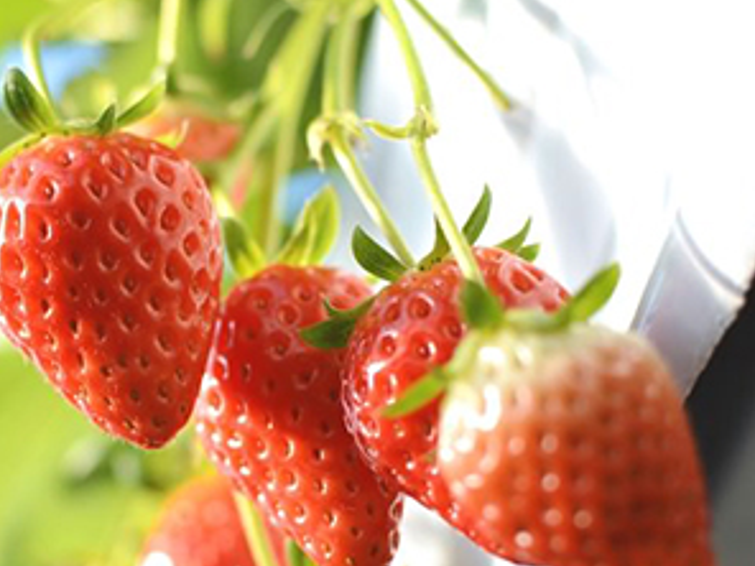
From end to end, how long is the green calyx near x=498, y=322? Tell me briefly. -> I'd say 31 millimetres.
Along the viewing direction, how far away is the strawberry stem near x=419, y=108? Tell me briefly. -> 352 millimetres.
